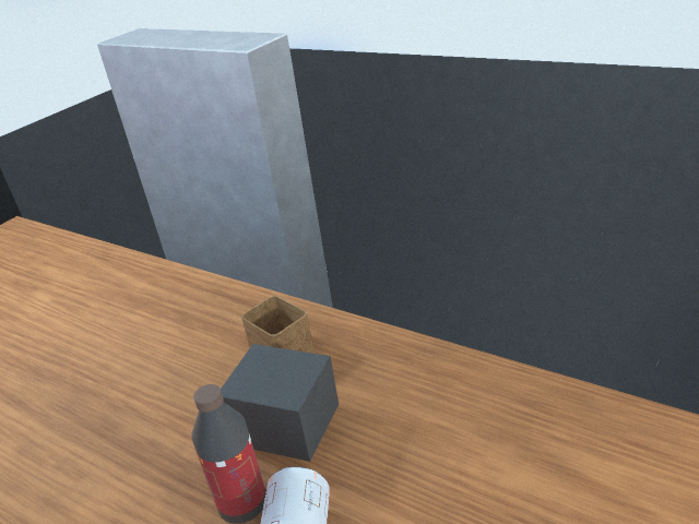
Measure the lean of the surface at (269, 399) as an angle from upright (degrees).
90°
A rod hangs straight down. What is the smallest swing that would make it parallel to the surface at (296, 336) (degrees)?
0°
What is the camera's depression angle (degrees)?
32°
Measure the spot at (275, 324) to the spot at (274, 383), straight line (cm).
23 centimeters
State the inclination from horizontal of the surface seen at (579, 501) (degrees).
0°
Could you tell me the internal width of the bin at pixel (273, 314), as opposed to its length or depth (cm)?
7 centimeters
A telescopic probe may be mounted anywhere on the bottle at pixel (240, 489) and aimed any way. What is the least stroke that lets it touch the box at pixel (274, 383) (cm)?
5 centimeters
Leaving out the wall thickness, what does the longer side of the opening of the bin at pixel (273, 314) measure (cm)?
8 centimeters
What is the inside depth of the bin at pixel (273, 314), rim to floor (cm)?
7 centimeters
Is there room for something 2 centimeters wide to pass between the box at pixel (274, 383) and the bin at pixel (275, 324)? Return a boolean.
true
